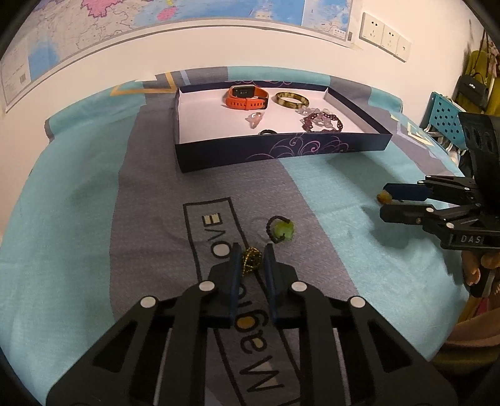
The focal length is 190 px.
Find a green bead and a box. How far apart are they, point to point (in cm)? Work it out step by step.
Green bead: at (282, 229), depth: about 13.6 cm
Box: at (228, 146), depth: about 16.8 cm
Gap in the image plane: about 8.2 cm
Depth gap = 16.8 - 13.6 = 3.2 cm
Distance = sqrt(gap in the image plane^2 + depth gap^2) = sqrt(8.2^2 + 3.2^2) = 8.8 cm
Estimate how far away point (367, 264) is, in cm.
12.9
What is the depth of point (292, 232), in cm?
13.8
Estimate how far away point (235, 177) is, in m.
0.177
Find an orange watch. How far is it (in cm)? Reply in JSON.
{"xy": [249, 102], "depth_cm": 25.5}
